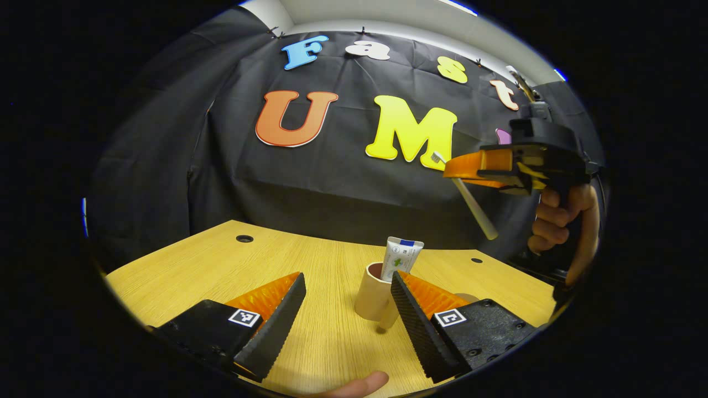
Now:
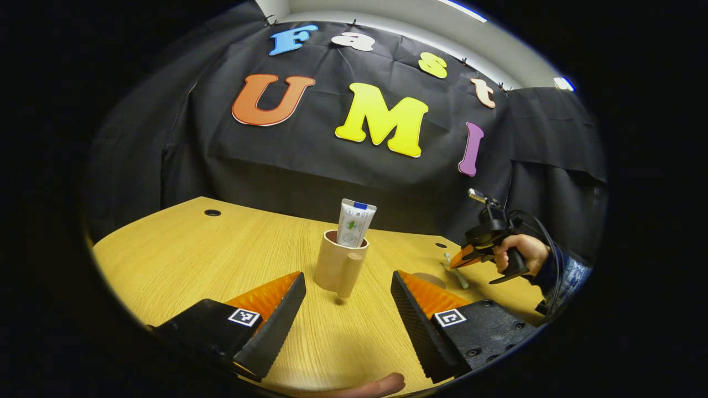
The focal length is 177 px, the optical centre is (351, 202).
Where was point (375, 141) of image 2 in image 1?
[407, 158]
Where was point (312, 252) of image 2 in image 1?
[351, 281]
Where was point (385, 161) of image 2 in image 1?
[419, 179]
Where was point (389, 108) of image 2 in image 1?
[418, 121]
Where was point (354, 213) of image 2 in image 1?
[401, 251]
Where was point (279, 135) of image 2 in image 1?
[308, 156]
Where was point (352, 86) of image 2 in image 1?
[376, 99]
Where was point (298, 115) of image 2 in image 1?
[325, 134]
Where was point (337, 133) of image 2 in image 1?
[367, 151]
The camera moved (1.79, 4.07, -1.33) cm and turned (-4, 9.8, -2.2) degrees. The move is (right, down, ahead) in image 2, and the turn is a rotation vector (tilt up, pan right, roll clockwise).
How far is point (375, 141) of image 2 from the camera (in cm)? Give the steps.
Match in image 1: (407, 158)
Lens distortion: too large to triangulate
Depth ≈ 60.8 cm
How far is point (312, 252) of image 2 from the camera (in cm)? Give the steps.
Match in image 1: (351, 281)
Lens distortion: too large to triangulate
Depth ≈ 36.9 cm
